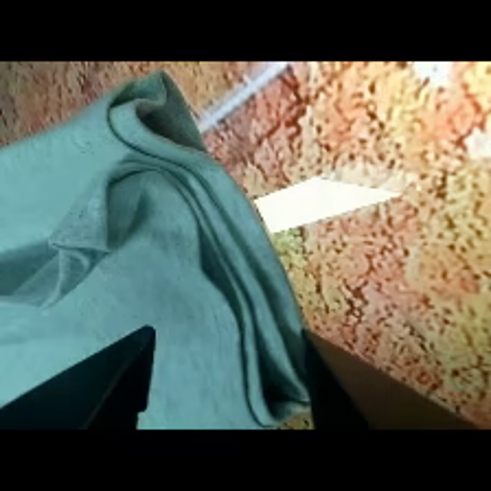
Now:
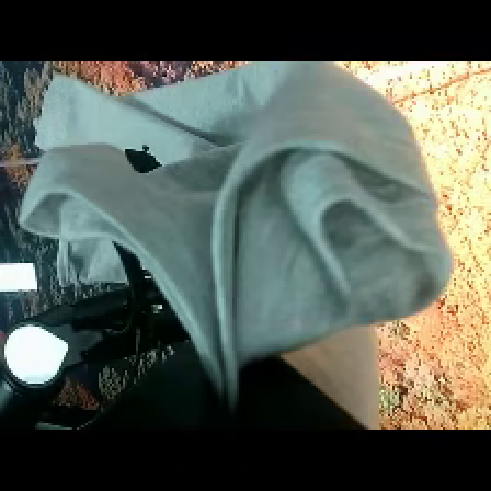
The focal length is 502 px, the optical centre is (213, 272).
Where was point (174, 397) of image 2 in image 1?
on the gripper
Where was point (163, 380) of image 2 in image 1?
on the gripper
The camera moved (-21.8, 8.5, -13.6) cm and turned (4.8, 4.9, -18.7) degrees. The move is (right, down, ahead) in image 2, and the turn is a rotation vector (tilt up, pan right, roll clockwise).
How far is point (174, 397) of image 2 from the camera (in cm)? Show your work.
In image 1: it moves with the camera, so can't triangulate
Depth by eye ~ 13.0 cm
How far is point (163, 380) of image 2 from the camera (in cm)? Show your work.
In image 1: it moves with the camera, so can't triangulate
Depth by eye ~ 14.3 cm
